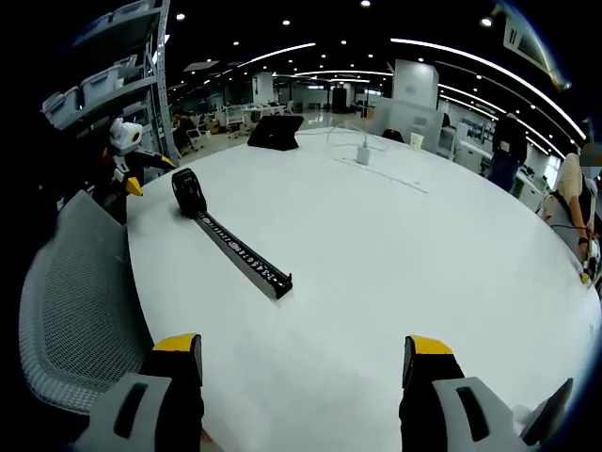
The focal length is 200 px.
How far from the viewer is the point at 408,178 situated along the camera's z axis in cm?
44.6

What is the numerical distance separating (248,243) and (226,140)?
4433 mm

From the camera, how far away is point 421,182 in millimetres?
434

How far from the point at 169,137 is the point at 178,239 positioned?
1200 mm

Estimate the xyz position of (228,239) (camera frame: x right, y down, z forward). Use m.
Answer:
(-0.108, 0.001, 0.273)

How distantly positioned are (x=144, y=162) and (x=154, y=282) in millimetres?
316

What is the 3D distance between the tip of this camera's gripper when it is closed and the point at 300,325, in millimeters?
59

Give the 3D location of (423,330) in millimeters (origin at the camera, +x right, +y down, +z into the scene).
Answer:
(125, 94, 163)

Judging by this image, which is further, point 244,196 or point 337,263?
point 244,196

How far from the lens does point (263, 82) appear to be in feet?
15.234

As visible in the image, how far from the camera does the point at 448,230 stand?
0.281m

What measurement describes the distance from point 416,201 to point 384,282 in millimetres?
236

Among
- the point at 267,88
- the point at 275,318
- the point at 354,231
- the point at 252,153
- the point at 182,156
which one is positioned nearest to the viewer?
the point at 275,318

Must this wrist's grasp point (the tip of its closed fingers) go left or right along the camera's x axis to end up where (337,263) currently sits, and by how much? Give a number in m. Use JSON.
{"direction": "right", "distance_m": 0.037}

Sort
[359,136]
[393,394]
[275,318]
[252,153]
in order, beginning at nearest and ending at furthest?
[393,394]
[275,318]
[252,153]
[359,136]

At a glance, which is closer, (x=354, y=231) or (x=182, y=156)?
(x=354, y=231)

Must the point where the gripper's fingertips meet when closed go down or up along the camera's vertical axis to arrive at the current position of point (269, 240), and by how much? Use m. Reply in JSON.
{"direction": "up", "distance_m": 0.059}

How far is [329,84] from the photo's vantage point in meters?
4.673

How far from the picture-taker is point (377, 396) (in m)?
0.121

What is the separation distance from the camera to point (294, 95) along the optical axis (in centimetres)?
492.4

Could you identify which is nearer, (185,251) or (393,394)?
(393,394)

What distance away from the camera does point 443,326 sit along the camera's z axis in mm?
161

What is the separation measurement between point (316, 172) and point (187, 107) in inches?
231.65

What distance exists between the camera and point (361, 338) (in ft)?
0.544

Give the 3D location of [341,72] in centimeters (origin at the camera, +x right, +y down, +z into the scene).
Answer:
(117.8, -502.7, 440.1)

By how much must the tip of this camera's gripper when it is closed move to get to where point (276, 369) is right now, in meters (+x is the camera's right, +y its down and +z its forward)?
(-0.028, 0.052, 0.021)

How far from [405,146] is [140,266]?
0.967 meters
